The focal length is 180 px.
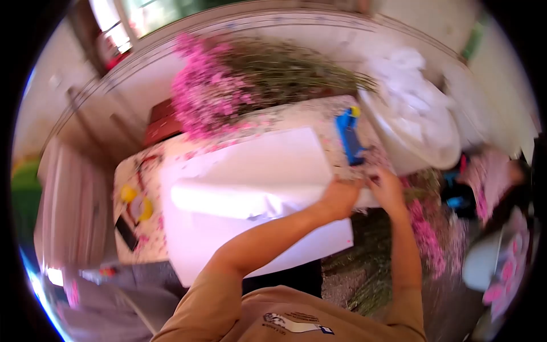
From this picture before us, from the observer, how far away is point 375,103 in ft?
2.157

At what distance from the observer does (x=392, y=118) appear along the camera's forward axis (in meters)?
0.642

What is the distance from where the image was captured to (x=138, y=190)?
0.541 metres

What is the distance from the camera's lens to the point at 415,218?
0.935 meters

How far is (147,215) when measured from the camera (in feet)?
1.689

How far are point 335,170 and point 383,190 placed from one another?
22.3 centimetres

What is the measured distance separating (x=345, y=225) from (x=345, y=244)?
6.3 cm

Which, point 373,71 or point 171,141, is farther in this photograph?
point 373,71

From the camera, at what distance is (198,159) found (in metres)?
0.565

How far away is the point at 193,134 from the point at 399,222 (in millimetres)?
711

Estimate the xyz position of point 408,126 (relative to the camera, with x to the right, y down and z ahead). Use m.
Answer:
(0.602, -0.239, 0.629)

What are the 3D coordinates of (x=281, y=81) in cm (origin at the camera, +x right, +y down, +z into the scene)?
(0.7, -36.4, 59.4)

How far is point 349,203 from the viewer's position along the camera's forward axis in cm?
37.5

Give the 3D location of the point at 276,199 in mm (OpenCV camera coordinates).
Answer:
(-6, 51, 416)

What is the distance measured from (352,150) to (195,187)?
543 millimetres

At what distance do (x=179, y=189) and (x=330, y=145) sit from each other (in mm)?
563

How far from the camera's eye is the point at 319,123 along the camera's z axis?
2.133ft

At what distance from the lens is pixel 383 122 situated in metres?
0.638

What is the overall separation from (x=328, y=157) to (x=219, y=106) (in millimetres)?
425
